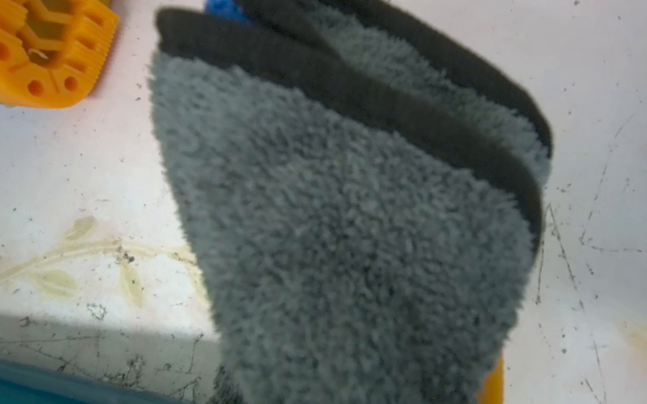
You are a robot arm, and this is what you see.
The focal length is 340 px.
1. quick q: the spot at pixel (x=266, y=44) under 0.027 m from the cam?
No
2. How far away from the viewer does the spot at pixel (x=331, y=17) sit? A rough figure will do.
About 8 cm
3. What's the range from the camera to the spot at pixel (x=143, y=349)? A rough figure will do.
About 20 cm
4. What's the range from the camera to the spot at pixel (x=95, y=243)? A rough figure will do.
About 21 cm
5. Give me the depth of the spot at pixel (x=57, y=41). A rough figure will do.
About 20 cm
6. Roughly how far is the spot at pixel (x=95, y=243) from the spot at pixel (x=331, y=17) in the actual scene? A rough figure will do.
About 20 cm
